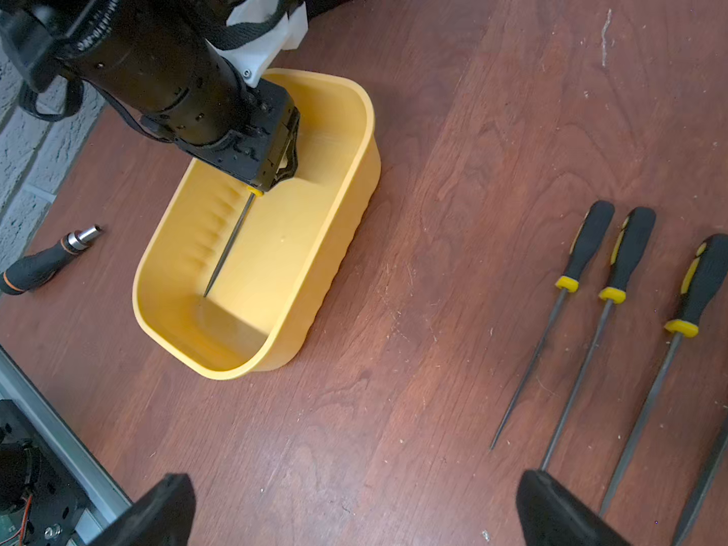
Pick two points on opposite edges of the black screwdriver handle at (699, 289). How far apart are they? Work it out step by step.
Real span: about 6.2 cm
Edge pixels: (679, 332), (725, 234)
Apparent span = sqrt((725 - 679)^2 + (332 - 234)^2) = 108 px
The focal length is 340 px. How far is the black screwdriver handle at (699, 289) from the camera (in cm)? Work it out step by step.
Depth = focal length * real span / apparent span = 340 * 6.2 / 108 = 19.5 cm
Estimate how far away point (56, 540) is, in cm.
32.8
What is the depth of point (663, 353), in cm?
21.5
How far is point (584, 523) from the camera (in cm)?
7.7
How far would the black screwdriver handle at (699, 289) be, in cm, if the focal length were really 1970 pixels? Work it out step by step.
Depth = focal length * real span / apparent span = 1970 * 6.2 / 108 = 113.1 cm
